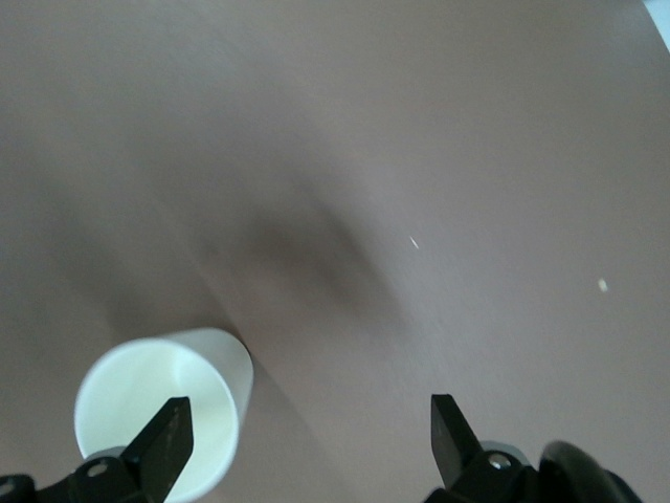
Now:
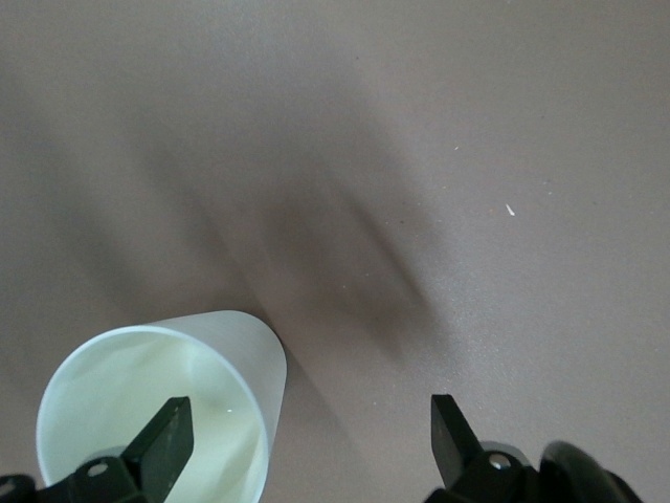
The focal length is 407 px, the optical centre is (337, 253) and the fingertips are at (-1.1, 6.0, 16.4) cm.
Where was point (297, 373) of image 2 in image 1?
[262, 375]
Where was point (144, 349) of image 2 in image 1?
[142, 359]
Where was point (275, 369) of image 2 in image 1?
[245, 373]
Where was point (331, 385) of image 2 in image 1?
[292, 383]
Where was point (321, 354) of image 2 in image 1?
[284, 357]
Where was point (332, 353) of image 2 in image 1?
[294, 356]
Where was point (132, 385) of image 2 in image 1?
[132, 390]
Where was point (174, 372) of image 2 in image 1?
[164, 378]
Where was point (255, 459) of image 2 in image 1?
[225, 445]
